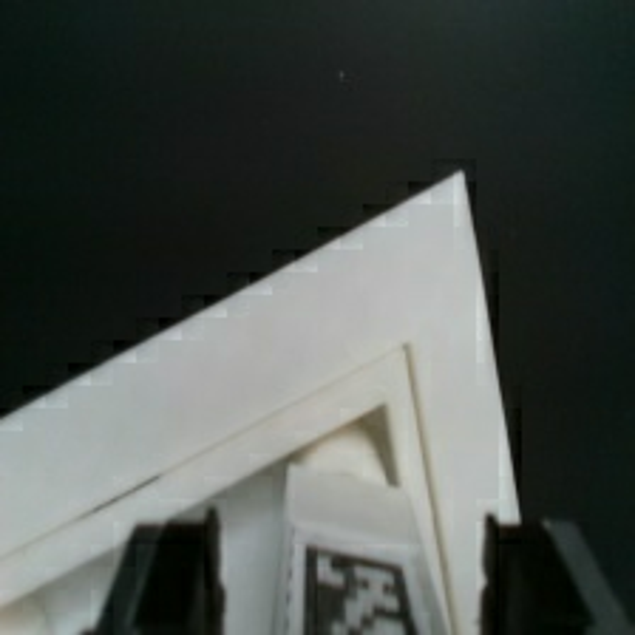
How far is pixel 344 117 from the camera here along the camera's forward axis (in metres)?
0.142

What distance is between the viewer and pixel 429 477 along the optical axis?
11.8 cm

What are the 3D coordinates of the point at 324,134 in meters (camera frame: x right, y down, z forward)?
(0.001, -0.032, 0.142)

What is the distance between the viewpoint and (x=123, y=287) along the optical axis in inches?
5.71

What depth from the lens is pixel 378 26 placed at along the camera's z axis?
0.140 m

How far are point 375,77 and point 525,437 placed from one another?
0.081m

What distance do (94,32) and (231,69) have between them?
0.043m

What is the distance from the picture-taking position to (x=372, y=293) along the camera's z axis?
0.115 meters

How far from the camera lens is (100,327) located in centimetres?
14.6

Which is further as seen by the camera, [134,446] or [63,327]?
[63,327]

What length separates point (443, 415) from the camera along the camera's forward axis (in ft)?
0.382

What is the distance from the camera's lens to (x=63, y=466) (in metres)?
0.118

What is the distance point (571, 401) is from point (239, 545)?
11.1cm

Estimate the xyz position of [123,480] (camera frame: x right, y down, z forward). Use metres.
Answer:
(-0.053, 0.025, 0.119)

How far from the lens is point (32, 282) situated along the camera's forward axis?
0.145 meters

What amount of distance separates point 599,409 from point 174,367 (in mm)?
132

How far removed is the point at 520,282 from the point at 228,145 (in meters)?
0.096

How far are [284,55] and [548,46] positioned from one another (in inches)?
3.23

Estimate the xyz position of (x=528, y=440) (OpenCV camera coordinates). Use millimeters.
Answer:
(67, 23, 146)

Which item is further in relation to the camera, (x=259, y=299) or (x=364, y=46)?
(x=364, y=46)
